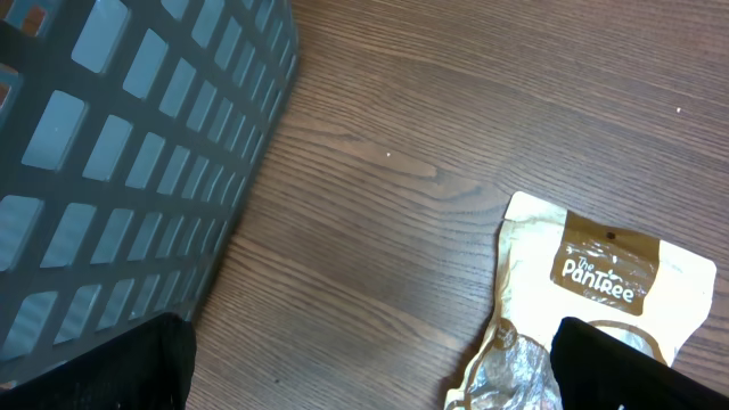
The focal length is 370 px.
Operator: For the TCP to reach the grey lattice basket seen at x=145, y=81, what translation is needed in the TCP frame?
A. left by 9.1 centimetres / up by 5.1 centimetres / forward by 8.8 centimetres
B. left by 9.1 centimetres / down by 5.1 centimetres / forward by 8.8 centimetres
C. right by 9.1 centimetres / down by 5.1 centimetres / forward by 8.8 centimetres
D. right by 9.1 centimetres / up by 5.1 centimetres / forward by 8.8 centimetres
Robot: A
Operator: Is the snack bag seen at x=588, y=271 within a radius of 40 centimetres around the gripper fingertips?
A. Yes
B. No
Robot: A
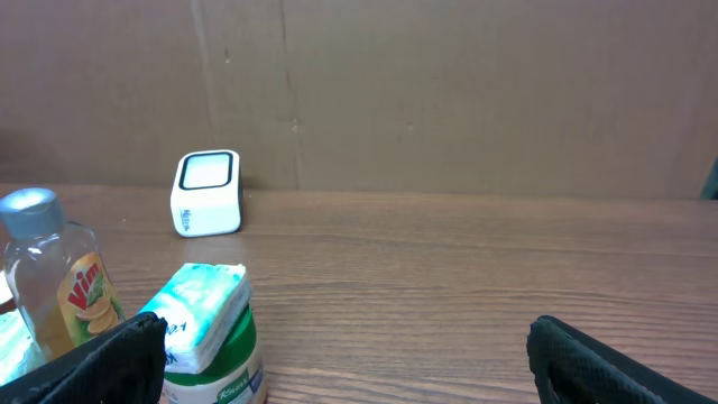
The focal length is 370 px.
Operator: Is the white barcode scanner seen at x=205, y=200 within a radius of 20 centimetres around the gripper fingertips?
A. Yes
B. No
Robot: B
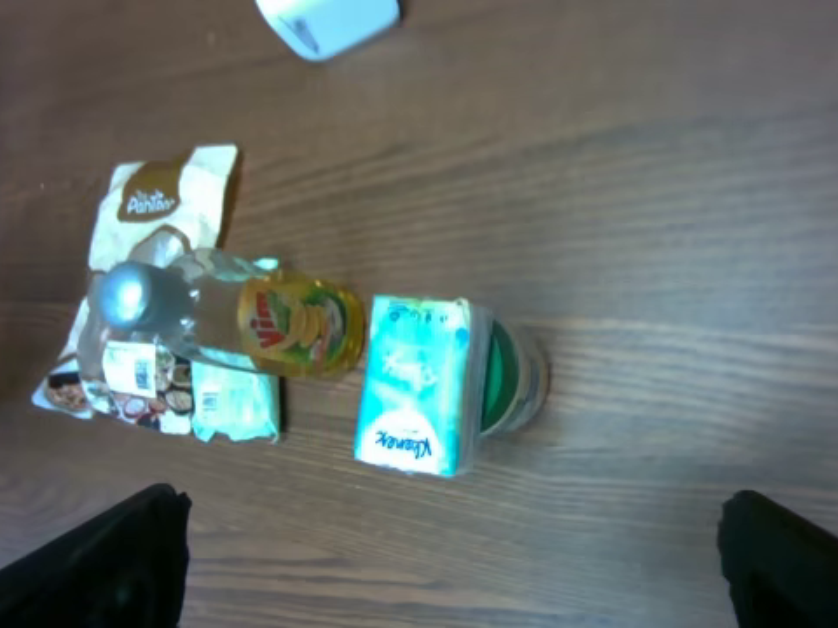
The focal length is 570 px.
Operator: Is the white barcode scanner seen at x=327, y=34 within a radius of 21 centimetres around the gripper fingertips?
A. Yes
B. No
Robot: B
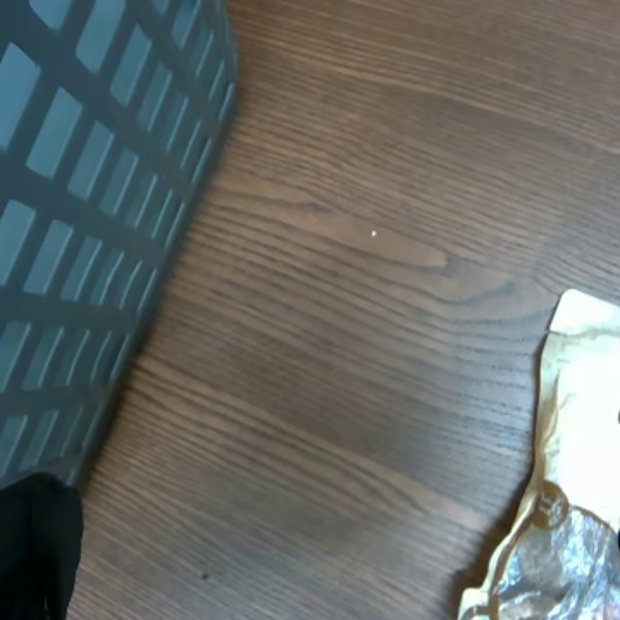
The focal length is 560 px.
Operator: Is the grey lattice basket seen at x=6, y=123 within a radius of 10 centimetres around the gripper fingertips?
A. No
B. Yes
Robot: A
